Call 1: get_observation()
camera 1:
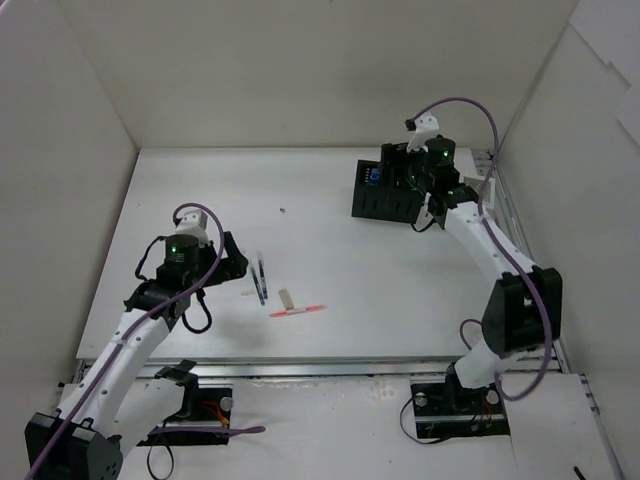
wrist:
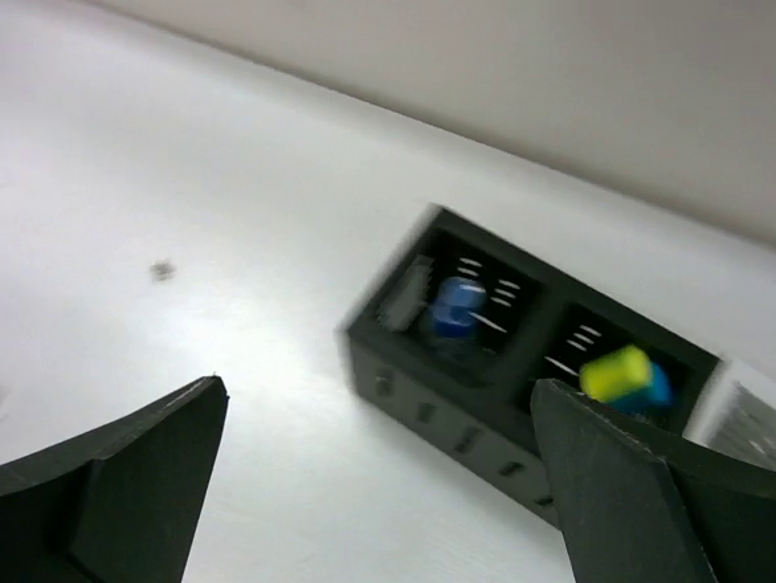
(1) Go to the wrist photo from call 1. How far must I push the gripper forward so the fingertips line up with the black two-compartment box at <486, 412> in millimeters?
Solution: 62
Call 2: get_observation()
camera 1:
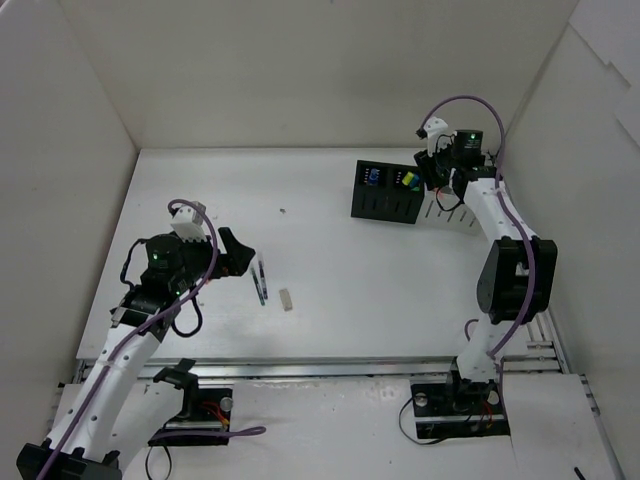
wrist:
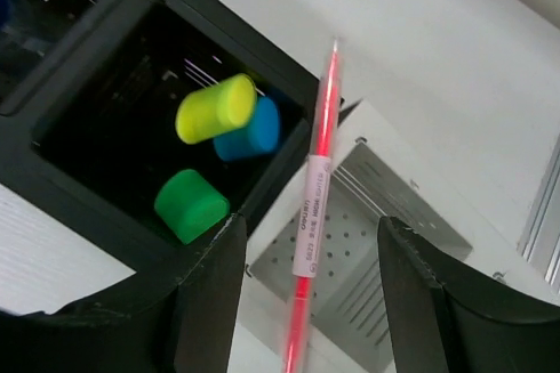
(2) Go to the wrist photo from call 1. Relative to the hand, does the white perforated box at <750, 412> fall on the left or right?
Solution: right
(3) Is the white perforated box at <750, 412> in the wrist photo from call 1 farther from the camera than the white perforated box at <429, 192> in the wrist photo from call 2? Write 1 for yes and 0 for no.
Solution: 1
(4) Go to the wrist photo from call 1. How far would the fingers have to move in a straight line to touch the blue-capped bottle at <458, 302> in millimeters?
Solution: 138
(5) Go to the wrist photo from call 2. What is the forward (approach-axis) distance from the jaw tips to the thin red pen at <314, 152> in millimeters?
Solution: 45
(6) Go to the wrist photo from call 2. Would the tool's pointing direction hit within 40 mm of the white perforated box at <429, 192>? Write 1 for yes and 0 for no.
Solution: 0
